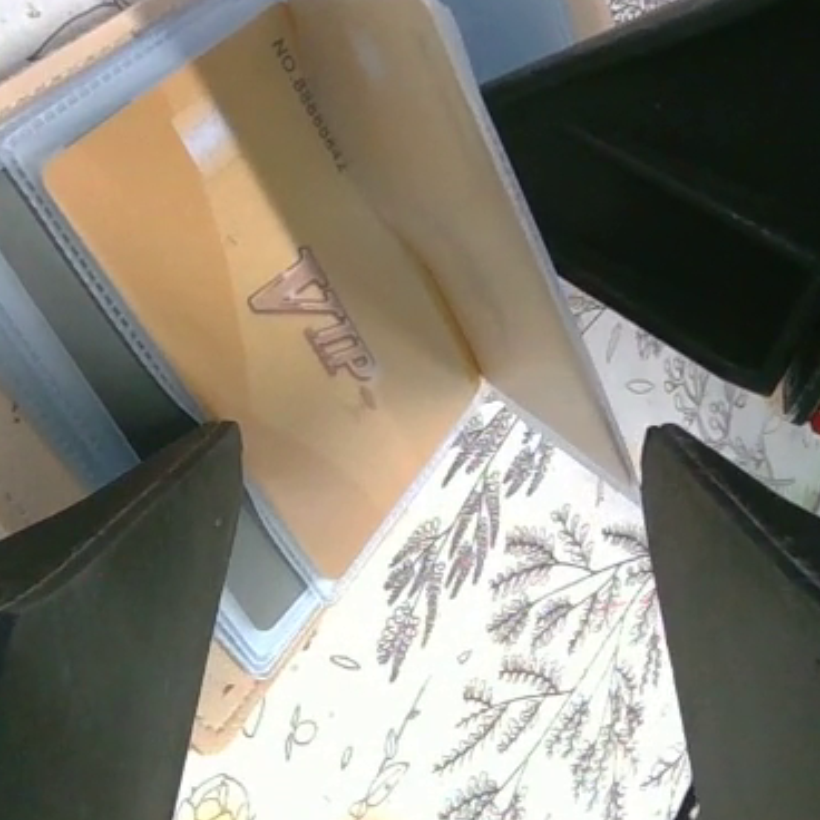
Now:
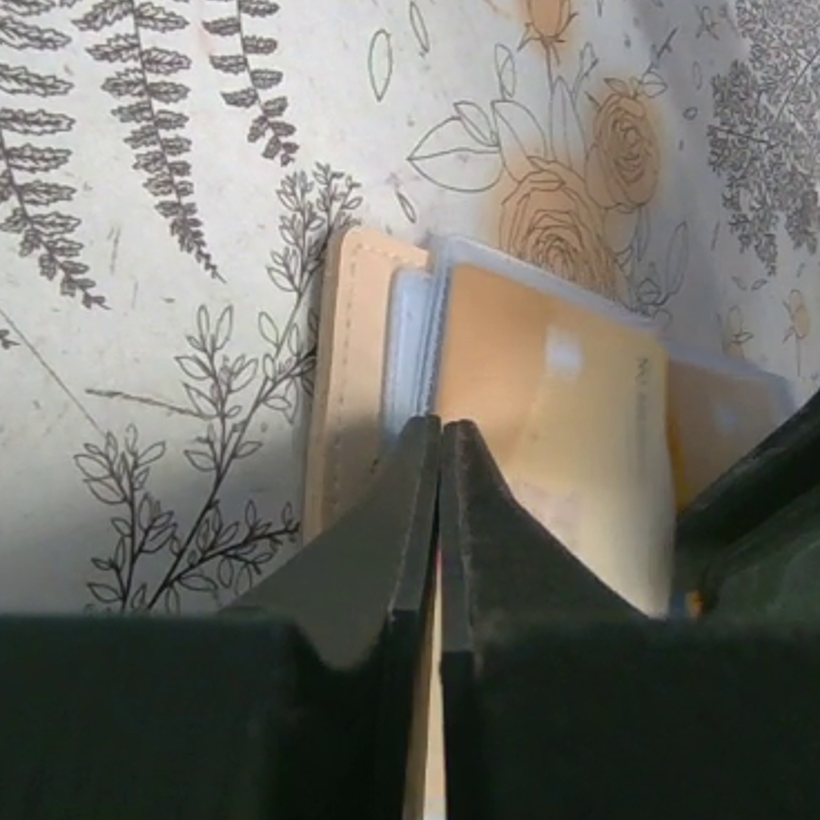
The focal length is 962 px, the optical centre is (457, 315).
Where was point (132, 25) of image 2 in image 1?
out of view
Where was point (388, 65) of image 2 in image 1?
out of view
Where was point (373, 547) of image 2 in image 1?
on the gripper
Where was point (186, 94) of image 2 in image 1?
out of view
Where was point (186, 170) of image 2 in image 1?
out of view
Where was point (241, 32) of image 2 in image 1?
out of view
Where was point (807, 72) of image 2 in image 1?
out of view
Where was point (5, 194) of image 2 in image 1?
out of view
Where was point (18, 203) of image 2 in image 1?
out of view
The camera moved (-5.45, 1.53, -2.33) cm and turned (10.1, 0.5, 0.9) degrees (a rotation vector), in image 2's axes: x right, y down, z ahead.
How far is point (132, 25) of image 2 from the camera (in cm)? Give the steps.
In image 1: out of view, so can't triangulate
Depth by eye ~ 12.6 cm
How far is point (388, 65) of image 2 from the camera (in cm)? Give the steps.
In image 1: out of view, so can't triangulate
Depth by eye ~ 16.2 cm
